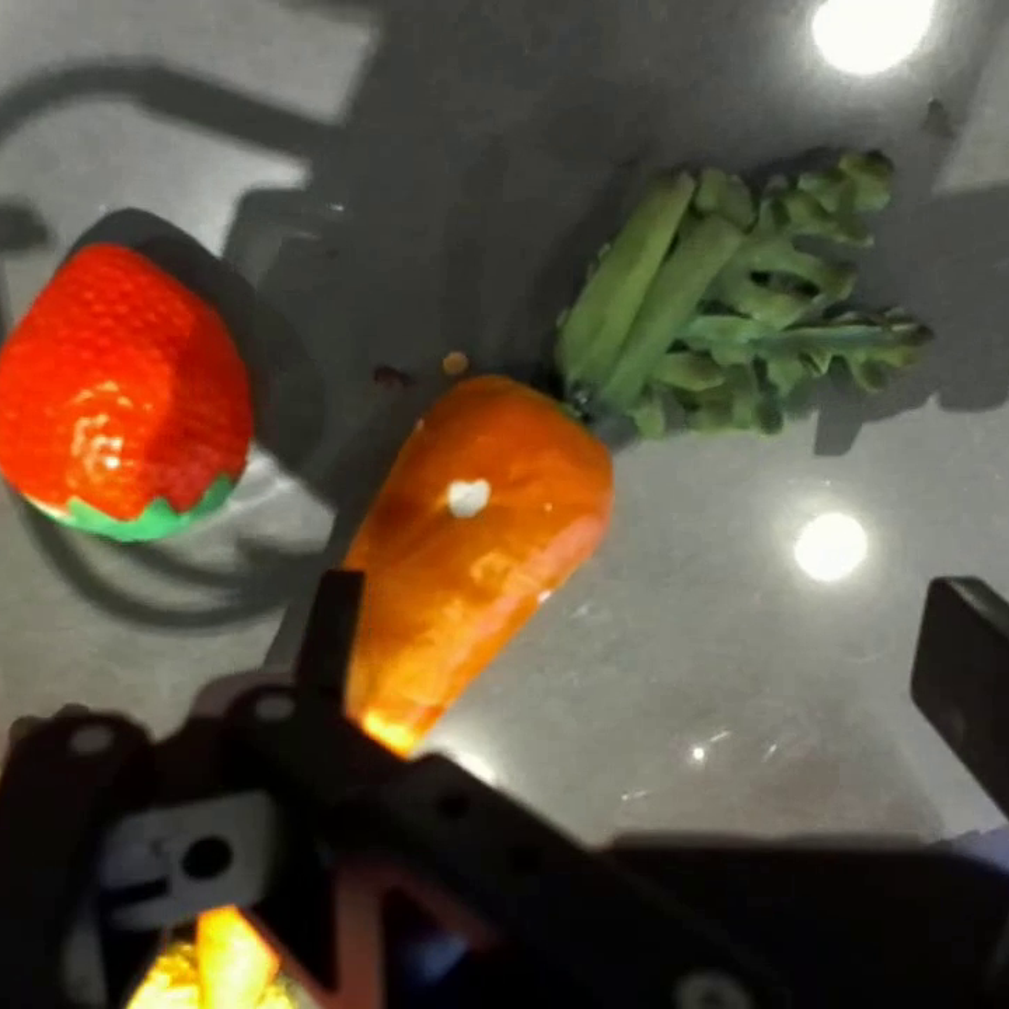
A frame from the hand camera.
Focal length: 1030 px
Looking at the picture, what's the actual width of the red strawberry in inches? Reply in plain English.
Roughly 1.8 inches.
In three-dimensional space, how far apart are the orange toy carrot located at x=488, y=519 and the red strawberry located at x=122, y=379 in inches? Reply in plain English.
Around 2.6 inches.
